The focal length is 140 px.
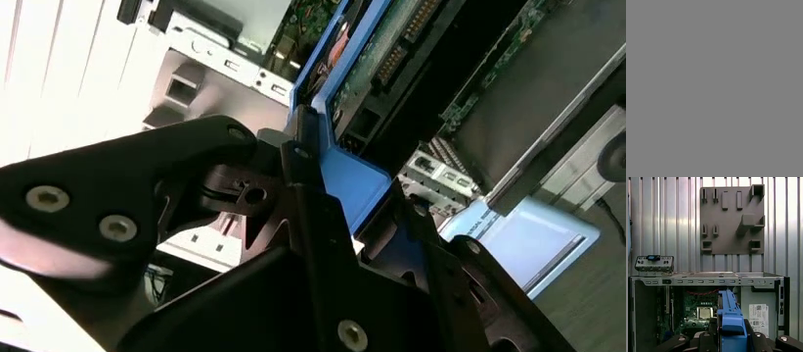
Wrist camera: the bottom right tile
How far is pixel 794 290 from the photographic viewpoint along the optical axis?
0.462m

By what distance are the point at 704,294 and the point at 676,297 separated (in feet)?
0.285

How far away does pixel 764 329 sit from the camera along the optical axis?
31.1cm

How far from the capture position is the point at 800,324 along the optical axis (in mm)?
462

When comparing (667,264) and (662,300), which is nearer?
(667,264)

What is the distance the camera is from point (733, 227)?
46.1cm

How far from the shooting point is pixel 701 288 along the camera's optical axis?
0.456 m

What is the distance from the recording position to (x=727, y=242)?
0.463 m

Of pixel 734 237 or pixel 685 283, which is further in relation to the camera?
pixel 734 237

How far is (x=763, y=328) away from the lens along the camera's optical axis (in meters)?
0.311

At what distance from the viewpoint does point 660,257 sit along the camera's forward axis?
0.353 meters

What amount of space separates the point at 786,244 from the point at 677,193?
1.300ft

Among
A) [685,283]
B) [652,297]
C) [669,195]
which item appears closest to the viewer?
[685,283]

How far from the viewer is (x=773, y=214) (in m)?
0.464

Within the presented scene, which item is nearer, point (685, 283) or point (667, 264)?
point (685, 283)

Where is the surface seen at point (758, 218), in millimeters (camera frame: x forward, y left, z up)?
(456, -137, 146)

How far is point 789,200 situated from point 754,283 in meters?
0.341

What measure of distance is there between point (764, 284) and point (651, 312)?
0.331 metres

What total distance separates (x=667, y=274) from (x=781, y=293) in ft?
0.865

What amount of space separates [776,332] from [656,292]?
362mm

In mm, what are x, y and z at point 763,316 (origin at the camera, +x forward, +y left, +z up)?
(311, -106, -114)

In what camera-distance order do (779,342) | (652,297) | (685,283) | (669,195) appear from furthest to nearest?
(669,195), (652,297), (685,283), (779,342)

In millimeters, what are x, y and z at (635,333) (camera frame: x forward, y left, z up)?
(317, 175, -151)
